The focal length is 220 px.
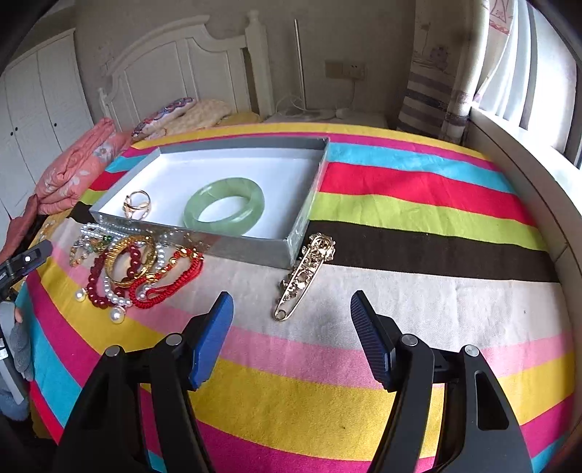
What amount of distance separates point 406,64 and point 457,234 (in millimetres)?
946

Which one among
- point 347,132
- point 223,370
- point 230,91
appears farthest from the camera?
point 230,91

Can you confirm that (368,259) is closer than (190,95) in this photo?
Yes

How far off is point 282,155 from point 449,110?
1.413 ft

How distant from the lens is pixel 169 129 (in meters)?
0.783

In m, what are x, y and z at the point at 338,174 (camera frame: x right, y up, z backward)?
(0.052, 0.074, -0.244)

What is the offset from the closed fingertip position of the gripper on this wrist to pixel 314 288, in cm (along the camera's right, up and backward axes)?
(1.4, 0.3, -2.1)

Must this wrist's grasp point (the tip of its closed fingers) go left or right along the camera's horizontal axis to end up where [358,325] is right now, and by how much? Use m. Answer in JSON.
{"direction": "right", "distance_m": 0.031}

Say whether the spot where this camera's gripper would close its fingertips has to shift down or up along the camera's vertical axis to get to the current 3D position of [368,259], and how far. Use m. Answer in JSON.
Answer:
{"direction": "up", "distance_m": 0.021}

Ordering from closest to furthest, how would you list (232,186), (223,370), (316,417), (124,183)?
(316,417)
(223,370)
(232,186)
(124,183)

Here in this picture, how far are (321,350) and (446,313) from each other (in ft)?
0.299

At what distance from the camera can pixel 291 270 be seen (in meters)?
0.161

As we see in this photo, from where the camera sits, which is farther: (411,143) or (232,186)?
(411,143)

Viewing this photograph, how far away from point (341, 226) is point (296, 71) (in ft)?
3.276

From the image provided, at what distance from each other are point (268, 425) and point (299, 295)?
87 mm

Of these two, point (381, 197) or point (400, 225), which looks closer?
point (400, 225)

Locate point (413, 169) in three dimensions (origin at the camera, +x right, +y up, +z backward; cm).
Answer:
(15.3, 8.9, -24.5)

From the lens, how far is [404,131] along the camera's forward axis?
612 mm

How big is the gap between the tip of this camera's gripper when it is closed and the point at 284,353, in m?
0.033

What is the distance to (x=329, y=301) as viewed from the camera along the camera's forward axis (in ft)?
0.465

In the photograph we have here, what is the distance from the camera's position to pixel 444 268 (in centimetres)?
14.7

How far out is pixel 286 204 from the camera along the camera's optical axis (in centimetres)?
21.1

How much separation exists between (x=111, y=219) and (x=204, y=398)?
218 mm

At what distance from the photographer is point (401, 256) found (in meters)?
0.160

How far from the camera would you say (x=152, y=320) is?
0.456ft

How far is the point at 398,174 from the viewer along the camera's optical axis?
23.8 cm

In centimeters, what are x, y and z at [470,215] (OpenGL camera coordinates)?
(18.8, 2.5, -18.2)
